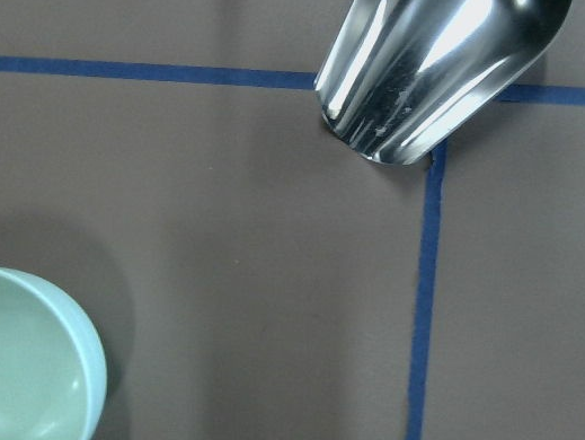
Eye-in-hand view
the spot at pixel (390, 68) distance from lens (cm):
27.6
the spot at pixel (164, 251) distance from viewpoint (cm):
32.6
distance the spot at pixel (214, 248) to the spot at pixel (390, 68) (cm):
14.8
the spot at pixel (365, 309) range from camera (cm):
30.8
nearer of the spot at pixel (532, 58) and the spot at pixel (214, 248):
spot at pixel (532, 58)
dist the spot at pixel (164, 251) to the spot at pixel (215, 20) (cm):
14.4
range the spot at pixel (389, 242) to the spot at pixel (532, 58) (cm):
12.3
